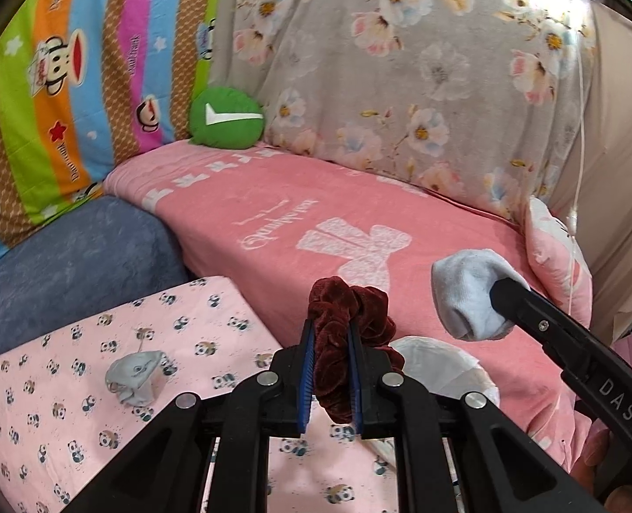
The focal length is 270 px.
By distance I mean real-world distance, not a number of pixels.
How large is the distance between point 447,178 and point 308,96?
627 millimetres

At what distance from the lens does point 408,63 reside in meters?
0.705

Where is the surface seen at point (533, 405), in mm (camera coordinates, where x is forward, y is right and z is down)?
(350, 441, 309)

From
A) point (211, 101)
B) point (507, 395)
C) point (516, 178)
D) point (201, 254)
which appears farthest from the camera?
point (211, 101)

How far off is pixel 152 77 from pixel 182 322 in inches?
35.19

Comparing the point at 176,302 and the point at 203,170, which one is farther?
the point at 203,170

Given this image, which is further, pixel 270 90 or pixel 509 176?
pixel 270 90

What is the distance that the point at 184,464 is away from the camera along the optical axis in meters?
0.046

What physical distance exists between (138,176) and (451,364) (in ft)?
3.337

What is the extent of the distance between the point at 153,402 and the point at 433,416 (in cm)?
38.8

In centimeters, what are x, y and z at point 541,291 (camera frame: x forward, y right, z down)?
(56.4, 63.8, 9.8)

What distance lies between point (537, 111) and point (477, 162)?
31.5 centimetres

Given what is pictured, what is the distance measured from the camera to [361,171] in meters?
1.033

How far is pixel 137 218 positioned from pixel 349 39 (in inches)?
36.48

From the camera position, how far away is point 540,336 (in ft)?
0.265

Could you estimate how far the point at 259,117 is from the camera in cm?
109.1

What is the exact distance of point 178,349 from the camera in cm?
37.1

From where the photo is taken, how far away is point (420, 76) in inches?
28.16

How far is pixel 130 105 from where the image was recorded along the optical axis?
0.663 m

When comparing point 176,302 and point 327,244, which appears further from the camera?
point 327,244

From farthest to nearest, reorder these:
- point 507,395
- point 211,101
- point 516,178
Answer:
point 211,101
point 516,178
point 507,395

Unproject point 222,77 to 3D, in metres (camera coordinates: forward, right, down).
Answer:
(0.985, -0.445, -0.818)

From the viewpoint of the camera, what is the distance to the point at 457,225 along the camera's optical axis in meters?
0.768
